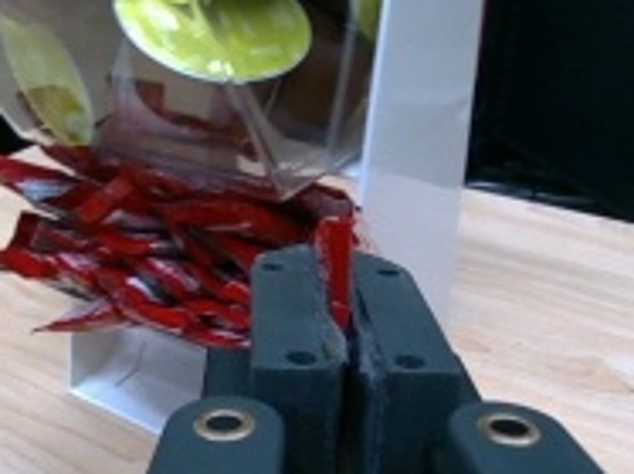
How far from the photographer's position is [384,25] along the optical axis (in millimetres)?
230

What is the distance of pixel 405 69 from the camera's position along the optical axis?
0.821 ft

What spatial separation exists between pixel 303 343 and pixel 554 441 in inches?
1.13

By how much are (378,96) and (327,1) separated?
0.03 m

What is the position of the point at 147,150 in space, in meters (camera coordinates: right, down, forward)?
(-0.055, -0.028, 0.237)

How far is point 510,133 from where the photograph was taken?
189.9cm

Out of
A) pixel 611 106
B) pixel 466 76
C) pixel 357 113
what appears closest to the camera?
pixel 357 113

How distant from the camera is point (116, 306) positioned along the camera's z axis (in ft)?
0.78

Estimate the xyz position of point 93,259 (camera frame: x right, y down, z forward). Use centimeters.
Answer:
(-8.2, 0.8, 26.4)

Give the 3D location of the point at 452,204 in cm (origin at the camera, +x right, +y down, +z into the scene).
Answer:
(5.8, -1.3, 32.7)

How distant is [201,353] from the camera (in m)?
0.36

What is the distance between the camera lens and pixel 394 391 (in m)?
0.08

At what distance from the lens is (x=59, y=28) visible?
0.20m

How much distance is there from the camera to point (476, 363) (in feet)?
1.19

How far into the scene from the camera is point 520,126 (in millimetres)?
1859

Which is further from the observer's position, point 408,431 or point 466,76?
point 466,76

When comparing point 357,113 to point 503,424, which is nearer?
point 503,424

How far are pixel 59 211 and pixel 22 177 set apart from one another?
0.71 inches

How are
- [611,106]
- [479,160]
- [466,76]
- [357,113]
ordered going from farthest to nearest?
[479,160] → [611,106] → [466,76] → [357,113]

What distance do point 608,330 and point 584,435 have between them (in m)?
0.09

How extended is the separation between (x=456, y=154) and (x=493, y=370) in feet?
0.36

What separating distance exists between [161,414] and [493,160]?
70.11 inches

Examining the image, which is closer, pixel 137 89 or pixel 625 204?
pixel 137 89
